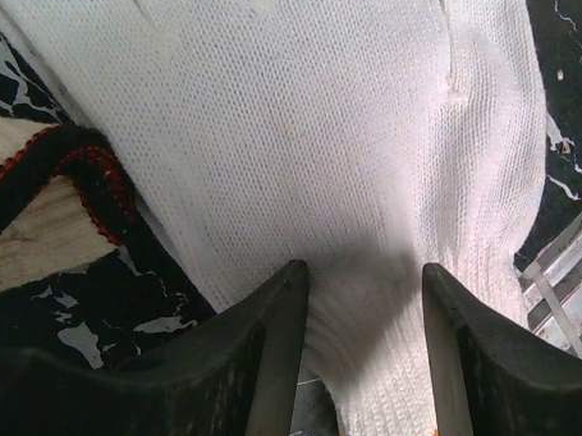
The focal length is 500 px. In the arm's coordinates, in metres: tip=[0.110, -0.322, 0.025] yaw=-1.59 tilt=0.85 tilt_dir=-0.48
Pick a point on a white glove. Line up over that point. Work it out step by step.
White glove: at (271, 77)
Where the gripper would land: (363, 273)
Error right in the image ≈ -0.027 m
Error up in the image ≈ 0.055 m
Image right, in the arm's axes = (cos(yaw), sin(yaw)) = (cos(-1.59), sin(-1.59)) = (-0.019, -1.000)
Image up, in the arm's axes = (-sin(yaw), cos(yaw)) = (1.000, -0.019)
Move = error right × image right + error up × image up = -0.027 × (-0.019, -1.000) + 0.055 × (1.000, -0.019) = (0.056, 0.026) m
New position = tip + move = (0.110, -0.322) + (0.056, 0.026) = (0.166, -0.296) m
Length of the move = √(0.056² + 0.026²) = 0.062 m
Lined up before moving (within 0.02 m)? 0.062 ≥ 0.02, so no
